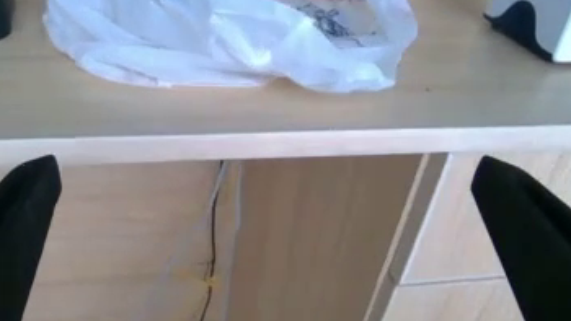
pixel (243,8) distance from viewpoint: 12in
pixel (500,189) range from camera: 5in
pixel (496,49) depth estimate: 19in
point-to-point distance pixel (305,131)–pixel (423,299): 9in
